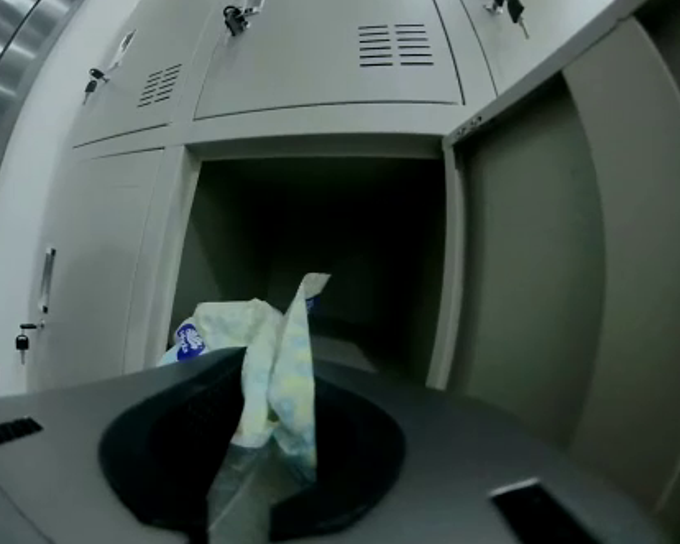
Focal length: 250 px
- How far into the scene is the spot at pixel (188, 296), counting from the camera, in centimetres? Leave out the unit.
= 29
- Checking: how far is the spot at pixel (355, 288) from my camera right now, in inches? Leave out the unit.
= 23
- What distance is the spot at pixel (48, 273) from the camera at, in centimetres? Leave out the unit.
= 22
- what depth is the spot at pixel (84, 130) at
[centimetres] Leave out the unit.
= 22
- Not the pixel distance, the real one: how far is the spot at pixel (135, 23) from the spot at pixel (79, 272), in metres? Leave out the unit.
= 0.51
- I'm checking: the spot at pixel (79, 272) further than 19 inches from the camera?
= no
